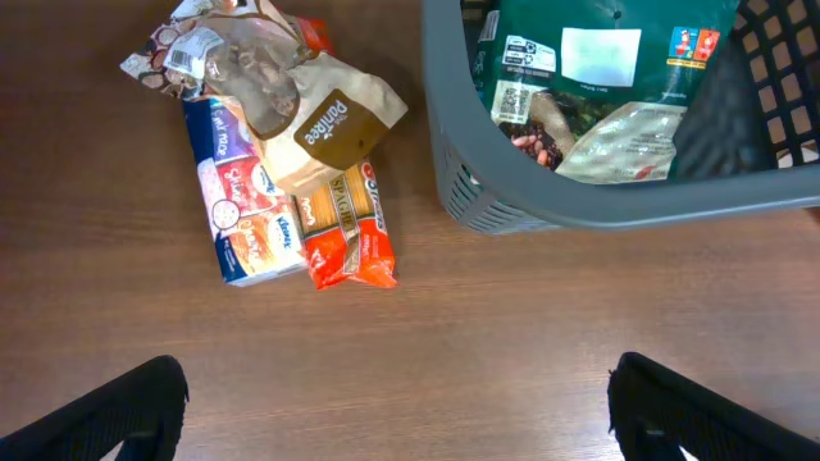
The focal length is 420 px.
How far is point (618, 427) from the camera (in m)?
0.095
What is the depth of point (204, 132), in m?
0.383
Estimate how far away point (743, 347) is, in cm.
43.9
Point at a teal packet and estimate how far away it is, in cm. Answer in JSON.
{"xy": [591, 65], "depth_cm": 33.9}
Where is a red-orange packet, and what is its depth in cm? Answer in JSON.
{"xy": [349, 249], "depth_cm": 38.3}
